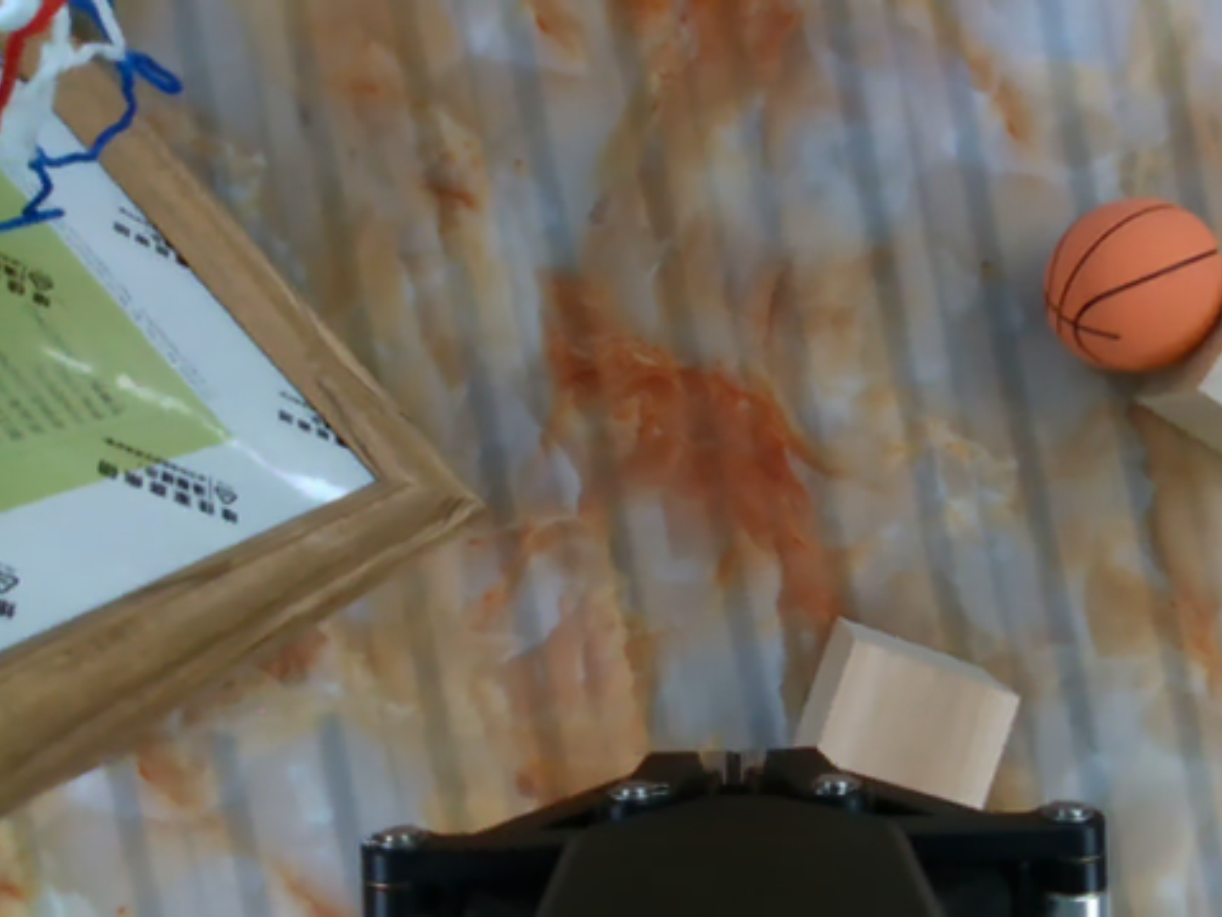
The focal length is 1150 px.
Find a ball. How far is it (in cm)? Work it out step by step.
Pixel: (1136, 266)
Edge pixels: (1135, 199), (1135, 370)
Size in the image = 370 - 199 = 171 px
Real size ≈ 5.8 cm
Distance = focal length · real size / size in the image = 1150 · 5.8 / 171 = 39.0 cm
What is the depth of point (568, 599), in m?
0.44
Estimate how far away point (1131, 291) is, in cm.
38.7
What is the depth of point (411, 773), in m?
0.44
